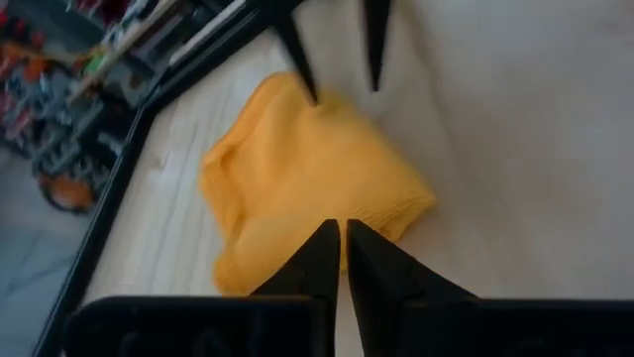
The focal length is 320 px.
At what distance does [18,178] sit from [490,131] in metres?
4.568

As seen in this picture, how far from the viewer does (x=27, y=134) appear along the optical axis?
7.874 feet

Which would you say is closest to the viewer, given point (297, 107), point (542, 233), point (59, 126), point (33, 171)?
point (542, 233)

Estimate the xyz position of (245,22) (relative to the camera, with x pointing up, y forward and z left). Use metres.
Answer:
(0.201, 0.403, 0.094)

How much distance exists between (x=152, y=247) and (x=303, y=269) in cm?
27.9

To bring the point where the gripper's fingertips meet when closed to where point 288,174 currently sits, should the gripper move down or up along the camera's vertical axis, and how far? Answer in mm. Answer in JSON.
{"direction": "up", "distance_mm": 24}

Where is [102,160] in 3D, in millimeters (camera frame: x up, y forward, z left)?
(129, 1922, 1313)

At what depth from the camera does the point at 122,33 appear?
1.903m

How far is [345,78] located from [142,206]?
0.879 feet

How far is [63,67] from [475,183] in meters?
2.766

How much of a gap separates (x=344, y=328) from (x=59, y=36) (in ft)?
9.415

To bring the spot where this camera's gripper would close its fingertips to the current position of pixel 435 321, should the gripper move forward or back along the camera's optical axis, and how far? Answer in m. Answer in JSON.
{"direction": "back", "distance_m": 0.063}

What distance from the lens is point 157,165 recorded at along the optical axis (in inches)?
15.47

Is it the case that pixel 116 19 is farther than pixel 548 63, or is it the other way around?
pixel 116 19

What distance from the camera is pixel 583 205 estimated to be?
0.386ft

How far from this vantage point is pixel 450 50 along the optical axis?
196 mm

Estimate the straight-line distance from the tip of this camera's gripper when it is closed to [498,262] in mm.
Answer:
64

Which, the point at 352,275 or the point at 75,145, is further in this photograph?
the point at 75,145

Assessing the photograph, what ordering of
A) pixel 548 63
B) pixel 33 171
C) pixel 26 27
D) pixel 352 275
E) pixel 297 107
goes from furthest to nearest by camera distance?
pixel 33 171, pixel 26 27, pixel 297 107, pixel 548 63, pixel 352 275

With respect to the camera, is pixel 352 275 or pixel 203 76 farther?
pixel 203 76

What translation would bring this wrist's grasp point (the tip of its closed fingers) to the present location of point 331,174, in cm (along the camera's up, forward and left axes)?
(2.3, 6.4, 0.4)

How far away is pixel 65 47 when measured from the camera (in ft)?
7.163

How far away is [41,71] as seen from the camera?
2.075m

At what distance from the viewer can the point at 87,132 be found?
1.798 m

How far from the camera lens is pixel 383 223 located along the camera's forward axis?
0.143 m

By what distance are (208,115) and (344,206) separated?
0.274 metres

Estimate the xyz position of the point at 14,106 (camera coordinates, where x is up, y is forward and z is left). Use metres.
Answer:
(0.524, 2.222, 2.135)
